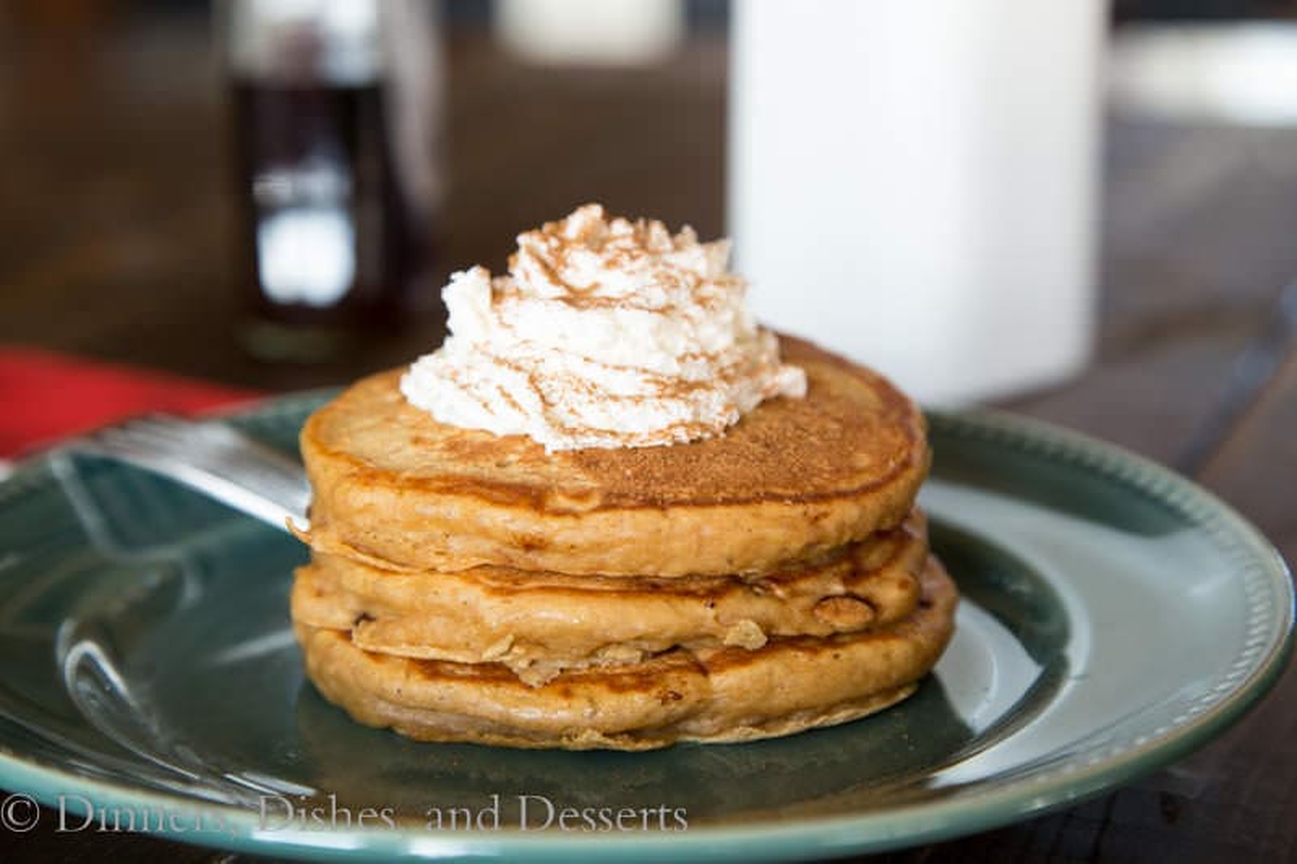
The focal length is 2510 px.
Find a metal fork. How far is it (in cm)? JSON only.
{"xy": [209, 464], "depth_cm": 48.2}
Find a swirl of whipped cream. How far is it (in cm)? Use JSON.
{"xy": [602, 341], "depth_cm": 43.2}
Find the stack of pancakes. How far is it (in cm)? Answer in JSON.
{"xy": [623, 573], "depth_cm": 39.5}
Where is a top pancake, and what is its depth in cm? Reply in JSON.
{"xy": [623, 488], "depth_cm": 39.9}
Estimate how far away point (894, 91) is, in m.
0.608
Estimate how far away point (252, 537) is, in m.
0.497
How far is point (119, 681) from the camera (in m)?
0.432
